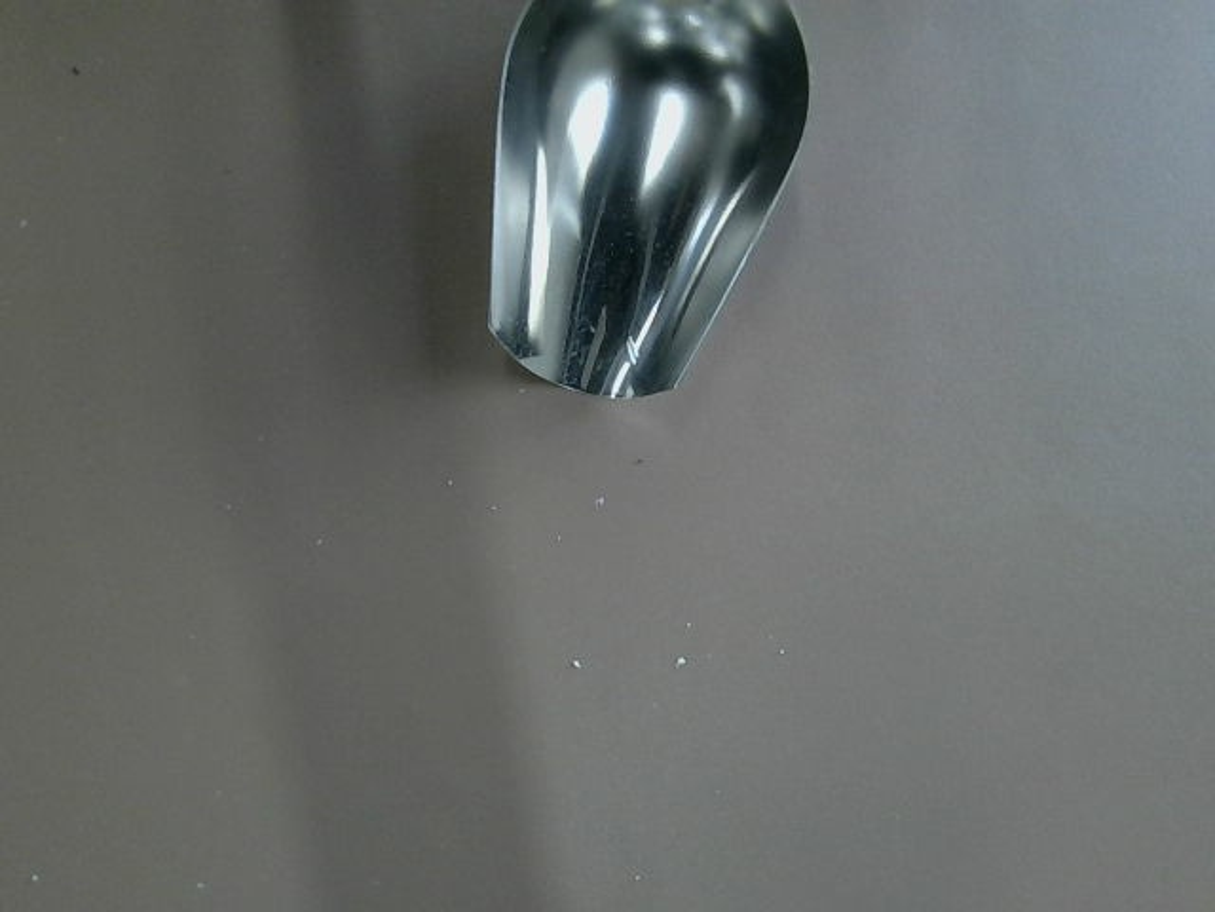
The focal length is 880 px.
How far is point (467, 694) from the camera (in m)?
0.336
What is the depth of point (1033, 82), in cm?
31.3
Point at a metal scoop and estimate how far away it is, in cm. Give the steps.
Position in the image: (644, 190)
Edge pixels: (492, 193), (774, 201)
Apparent span = √((774 - 492)² + (201 - 193)²) = 282 px
Actual span ≈ 9.2 cm
Distance from the camera = focal length × actual span / apparent span = 880 × 9.2 / 282 = 28.7 cm
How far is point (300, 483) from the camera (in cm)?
32.8
